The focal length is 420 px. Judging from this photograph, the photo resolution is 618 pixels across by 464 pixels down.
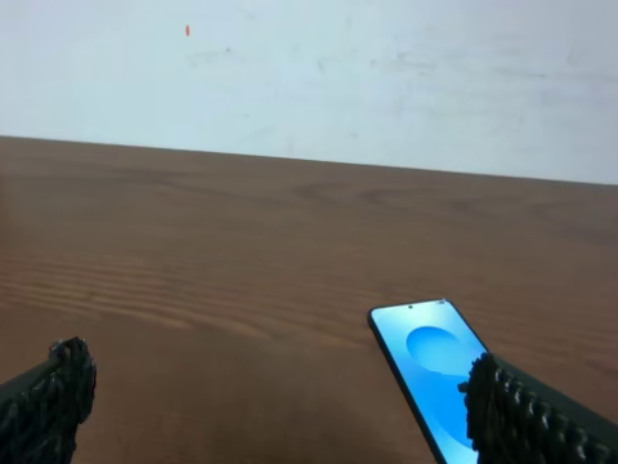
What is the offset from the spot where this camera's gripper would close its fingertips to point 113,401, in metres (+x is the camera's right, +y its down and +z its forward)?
(-0.121, 0.077, 0.170)

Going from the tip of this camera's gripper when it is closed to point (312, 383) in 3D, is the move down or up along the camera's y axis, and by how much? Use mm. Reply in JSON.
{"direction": "down", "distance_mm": 71}

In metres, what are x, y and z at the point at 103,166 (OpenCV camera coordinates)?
(-0.282, -0.089, 0.555)

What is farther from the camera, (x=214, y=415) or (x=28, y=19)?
(x=28, y=19)

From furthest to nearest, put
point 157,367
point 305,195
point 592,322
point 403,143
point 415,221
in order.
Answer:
point 403,143 → point 305,195 → point 415,221 → point 592,322 → point 157,367

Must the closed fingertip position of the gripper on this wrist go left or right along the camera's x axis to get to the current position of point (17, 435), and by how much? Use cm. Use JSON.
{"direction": "left", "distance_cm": 4.5}

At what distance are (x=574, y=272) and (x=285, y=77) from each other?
40.6 cm

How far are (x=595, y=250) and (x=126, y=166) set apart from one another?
57.4 centimetres

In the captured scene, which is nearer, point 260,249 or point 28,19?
point 260,249

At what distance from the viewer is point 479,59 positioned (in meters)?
0.54

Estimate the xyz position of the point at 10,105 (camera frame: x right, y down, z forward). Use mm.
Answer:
(-451, -192, 598)

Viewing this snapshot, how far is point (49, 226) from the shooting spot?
42.8 centimetres

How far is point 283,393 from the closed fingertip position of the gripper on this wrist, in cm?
20.1

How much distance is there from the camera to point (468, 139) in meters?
0.59

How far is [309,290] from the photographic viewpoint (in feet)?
1.23

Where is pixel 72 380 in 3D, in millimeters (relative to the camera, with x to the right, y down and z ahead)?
(-53, 34, 91)

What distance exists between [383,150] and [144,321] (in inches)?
16.21

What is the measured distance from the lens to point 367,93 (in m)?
0.57

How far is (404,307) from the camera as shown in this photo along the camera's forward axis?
0.35 m

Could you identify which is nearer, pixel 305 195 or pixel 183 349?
pixel 183 349

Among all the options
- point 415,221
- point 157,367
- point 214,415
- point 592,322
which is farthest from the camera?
point 415,221

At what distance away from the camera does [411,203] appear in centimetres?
52.5

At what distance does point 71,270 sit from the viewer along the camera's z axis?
14.58 inches

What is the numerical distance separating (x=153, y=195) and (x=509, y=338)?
0.40 metres

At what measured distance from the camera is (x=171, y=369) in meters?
0.29

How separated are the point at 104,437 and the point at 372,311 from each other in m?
0.21

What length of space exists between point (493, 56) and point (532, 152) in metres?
0.15
